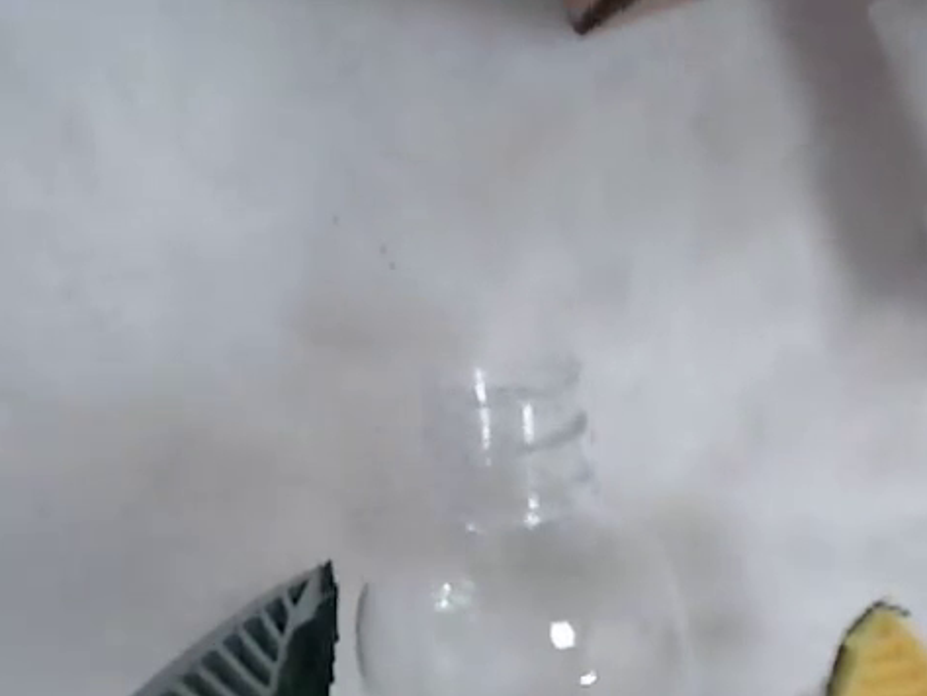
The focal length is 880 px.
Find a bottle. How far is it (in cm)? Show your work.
Position in the image: (523, 661)
Edge pixels: (356, 642), (681, 642)
Size in pixels = 681 - 356 = 325 px
Physical size ≈ 5.1 cm
Depth = focal length × physical size / size in pixels = 880 × 5.1 / 325 = 13.8 cm
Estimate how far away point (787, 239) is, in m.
0.12
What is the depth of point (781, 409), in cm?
12.7
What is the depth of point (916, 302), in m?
0.12
